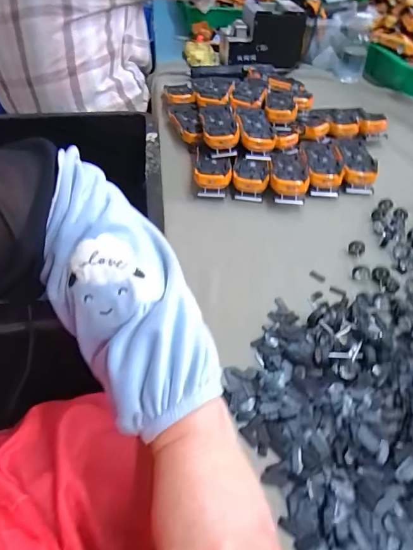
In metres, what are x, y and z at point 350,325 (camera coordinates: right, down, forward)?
(0.147, 0.049, 0.420)

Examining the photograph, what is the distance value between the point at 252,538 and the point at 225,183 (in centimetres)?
42.6

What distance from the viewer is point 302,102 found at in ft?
2.429

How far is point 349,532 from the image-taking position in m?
0.308

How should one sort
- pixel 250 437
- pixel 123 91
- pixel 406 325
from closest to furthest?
pixel 250 437
pixel 406 325
pixel 123 91

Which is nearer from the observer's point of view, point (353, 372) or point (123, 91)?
point (353, 372)

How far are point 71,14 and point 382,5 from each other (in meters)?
0.787

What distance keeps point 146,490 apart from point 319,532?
0.182 meters

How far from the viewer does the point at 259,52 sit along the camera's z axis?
0.884m

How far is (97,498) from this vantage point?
416mm

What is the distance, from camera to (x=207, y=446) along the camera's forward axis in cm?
27.2

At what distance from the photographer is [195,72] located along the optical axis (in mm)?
880

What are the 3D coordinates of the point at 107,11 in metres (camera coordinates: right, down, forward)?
(-0.211, -0.566, 0.808)

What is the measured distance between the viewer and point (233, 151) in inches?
23.60

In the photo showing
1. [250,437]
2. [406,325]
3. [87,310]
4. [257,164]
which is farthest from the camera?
[257,164]

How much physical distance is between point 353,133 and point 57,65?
0.604 meters

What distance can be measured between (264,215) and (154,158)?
0.215 metres

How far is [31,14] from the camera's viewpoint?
73.0cm

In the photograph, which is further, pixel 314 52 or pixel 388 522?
pixel 314 52

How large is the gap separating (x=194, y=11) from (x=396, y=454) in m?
1.152

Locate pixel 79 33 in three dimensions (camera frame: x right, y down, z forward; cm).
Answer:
(-25.9, -49.5, 77.8)

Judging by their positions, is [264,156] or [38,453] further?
[264,156]

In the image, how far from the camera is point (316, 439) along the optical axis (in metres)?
0.353
